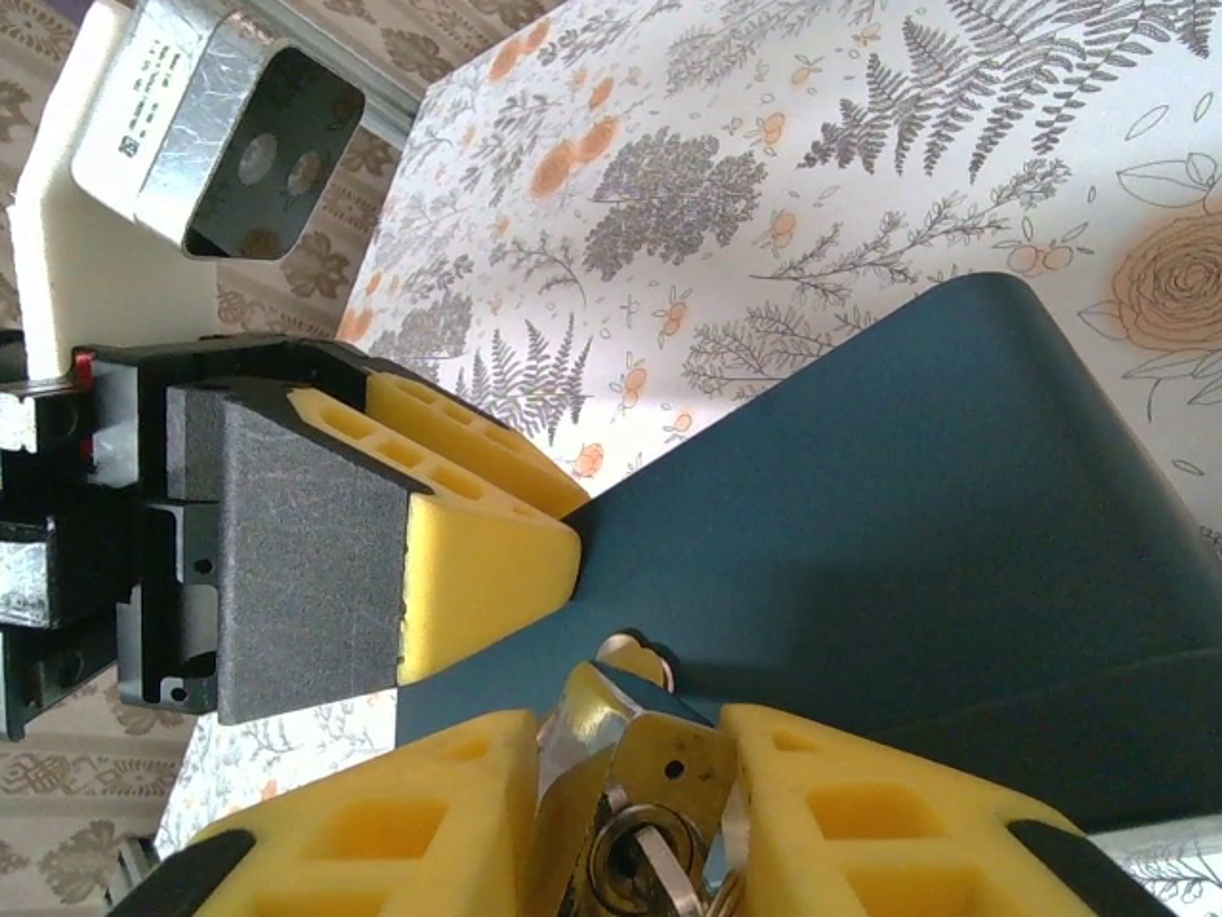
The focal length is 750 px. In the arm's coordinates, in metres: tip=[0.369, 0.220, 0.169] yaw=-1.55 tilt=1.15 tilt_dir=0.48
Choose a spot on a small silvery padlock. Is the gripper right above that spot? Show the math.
Small silvery padlock: pixel (659, 763)
Going straight down, the gripper lands at: (626, 742)
Offset right in the image ≈ 0.011 m
Offset up in the image ≈ -0.004 m
Image right, in the arm's axes = (cos(yaw), sin(yaw)) = (cos(-1.55), sin(-1.55)) = (0.021, -1.000)
Image up, in the arm's axes = (-sin(yaw), cos(yaw)) = (1.000, 0.021)
Move = offset right · image right + offset up · image up = 0.011 · (0.021, -1.000) + (-0.004) · (1.000, 0.021) = (-0.004, -0.011) m
Goal = tip + move = (0.369, 0.220) + (-0.004, -0.011) = (0.365, 0.209) m
Length of the move = √((-0.004)² + (-0.011)²) = 0.012 m
Lined up (within 0.02 m)? 0.012 < 0.02, so yes
